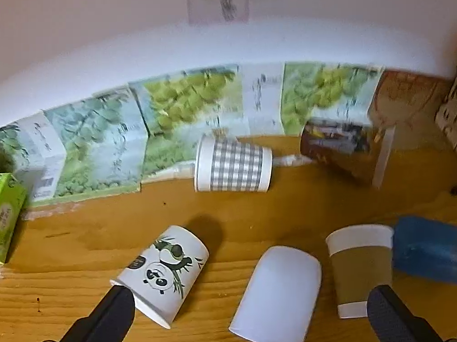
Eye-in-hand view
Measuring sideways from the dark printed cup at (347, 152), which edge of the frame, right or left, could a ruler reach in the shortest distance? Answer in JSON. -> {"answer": "right"}
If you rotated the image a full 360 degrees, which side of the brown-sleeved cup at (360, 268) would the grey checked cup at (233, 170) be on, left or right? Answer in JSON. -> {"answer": "left"}
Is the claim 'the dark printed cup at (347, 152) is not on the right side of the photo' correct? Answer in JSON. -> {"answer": "no"}
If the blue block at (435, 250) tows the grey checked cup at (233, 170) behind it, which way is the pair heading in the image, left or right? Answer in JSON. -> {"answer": "right"}
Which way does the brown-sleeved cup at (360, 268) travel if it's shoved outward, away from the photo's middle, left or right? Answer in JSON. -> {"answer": "right"}
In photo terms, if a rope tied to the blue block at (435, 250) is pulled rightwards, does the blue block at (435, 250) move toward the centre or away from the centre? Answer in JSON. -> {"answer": "away from the centre"}
